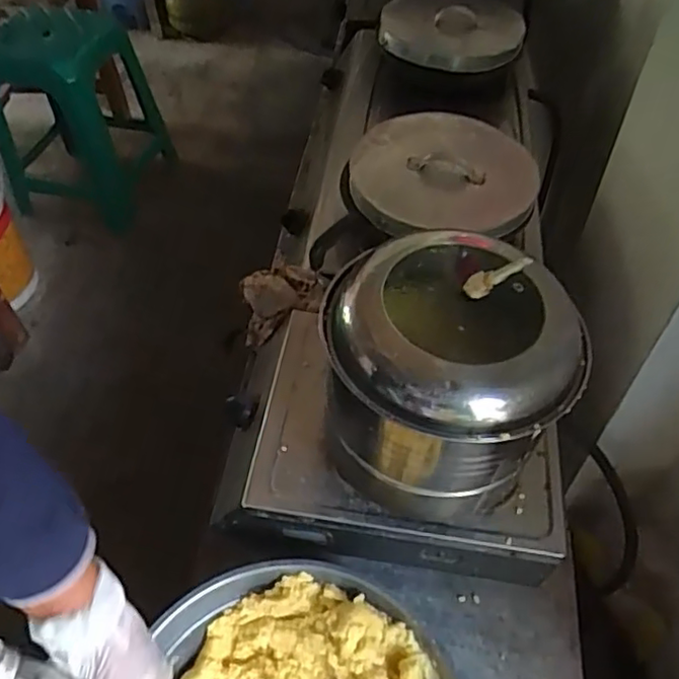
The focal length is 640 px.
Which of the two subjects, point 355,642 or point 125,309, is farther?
point 125,309

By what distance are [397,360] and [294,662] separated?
12.74 inches

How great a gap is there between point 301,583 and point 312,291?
0.382 metres

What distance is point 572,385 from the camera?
52.3cm

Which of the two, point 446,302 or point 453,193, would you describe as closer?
point 446,302

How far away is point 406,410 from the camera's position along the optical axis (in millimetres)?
508

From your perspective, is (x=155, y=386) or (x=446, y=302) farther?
(x=155, y=386)

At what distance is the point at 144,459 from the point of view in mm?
1628

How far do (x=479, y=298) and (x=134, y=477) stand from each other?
130.3cm

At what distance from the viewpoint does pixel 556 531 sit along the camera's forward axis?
0.653 meters

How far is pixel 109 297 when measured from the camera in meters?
1.684

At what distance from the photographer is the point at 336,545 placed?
2.289 ft

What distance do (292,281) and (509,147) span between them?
34.1cm

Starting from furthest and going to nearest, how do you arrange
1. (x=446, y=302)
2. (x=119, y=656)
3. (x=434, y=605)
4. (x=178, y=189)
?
1. (x=178, y=189)
2. (x=434, y=605)
3. (x=446, y=302)
4. (x=119, y=656)

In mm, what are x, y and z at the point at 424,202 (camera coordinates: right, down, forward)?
(109, -177, 823)

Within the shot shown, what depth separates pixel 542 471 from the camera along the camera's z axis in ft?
2.262

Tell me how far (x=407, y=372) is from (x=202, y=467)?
1.240m

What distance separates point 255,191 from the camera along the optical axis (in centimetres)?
178.4

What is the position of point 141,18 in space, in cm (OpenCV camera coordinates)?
(-70.3, -113.8, 226.0)

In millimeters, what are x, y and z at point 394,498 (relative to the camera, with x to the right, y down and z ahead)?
(53, 152, 610)

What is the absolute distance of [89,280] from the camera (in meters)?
1.682

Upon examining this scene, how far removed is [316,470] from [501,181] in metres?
0.440

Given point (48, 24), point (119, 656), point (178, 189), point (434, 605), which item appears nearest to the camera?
point (119, 656)
